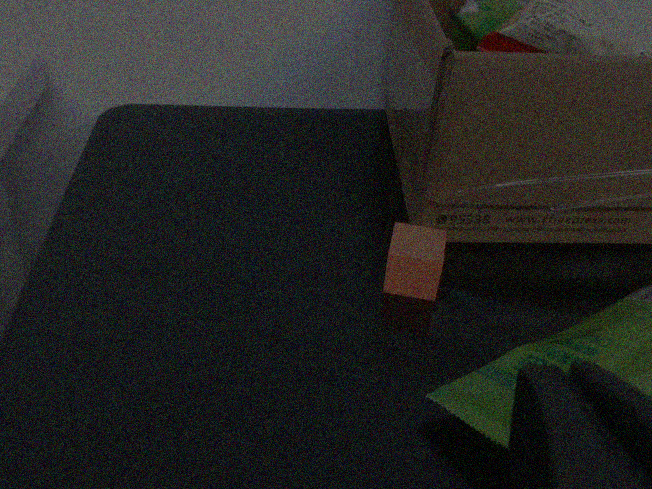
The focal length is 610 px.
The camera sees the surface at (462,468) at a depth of 33.1 cm.
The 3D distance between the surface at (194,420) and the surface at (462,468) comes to 14.9 cm.
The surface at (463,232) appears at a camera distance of 45.8 cm.
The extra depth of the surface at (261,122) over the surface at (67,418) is 25.4 cm.
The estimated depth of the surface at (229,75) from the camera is 60.4 cm.
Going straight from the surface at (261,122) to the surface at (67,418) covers 34.5 cm.
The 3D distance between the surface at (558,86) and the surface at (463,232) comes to 12.5 cm.
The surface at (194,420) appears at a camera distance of 34.6 cm.
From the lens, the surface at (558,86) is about 37.7 cm away.
